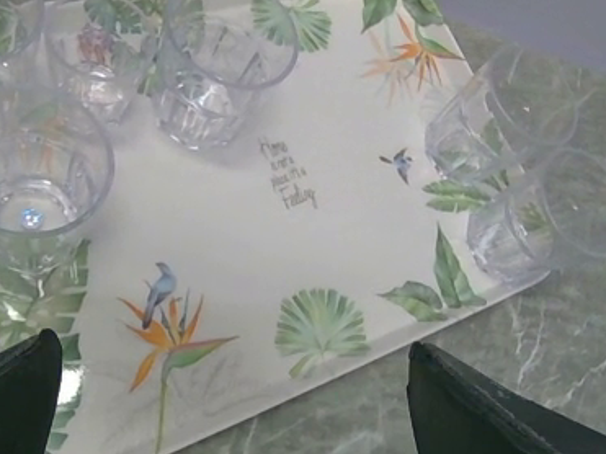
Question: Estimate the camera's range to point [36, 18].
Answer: roughly 17 in

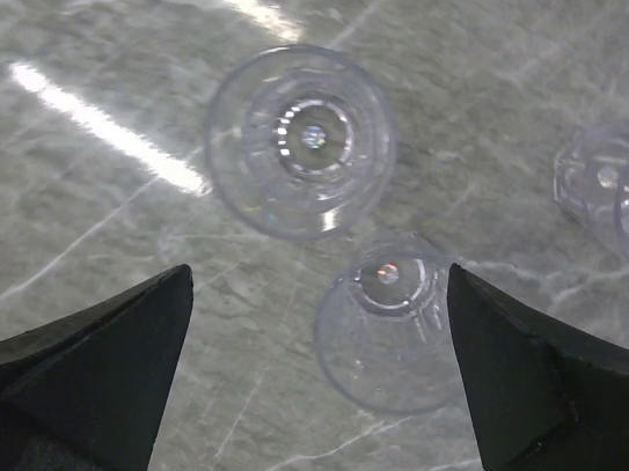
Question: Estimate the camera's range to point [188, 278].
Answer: roughly 6 in

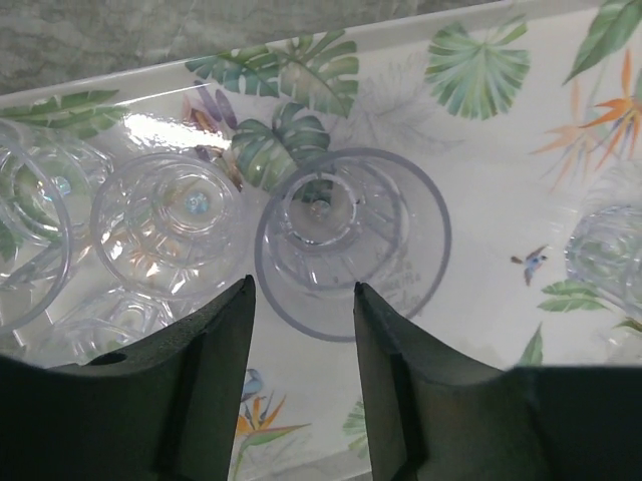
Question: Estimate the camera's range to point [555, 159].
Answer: roughly 11 in

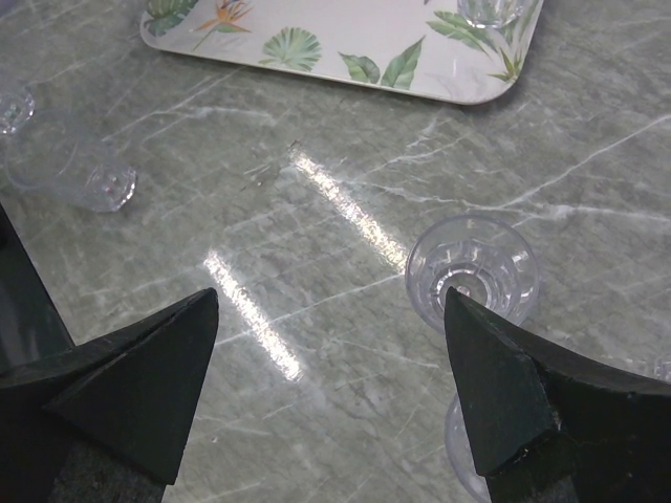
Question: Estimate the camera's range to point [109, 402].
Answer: roughly 3 in

